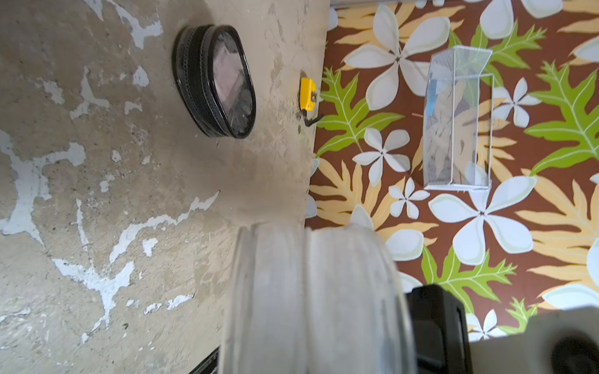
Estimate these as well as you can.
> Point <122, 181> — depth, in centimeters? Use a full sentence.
From the look of it, point <122, 181> is 20.1 cm from the camera.
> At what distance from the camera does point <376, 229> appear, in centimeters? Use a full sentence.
The z-distance from the camera to point <376, 229> is 73.2 cm.
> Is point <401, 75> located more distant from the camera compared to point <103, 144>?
yes
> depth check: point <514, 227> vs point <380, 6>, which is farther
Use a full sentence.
Of point <514, 227> and point <380, 6>, the one farther from the camera is point <380, 6>.
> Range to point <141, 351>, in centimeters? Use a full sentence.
The depth of point <141, 351> is 23.4 cm.
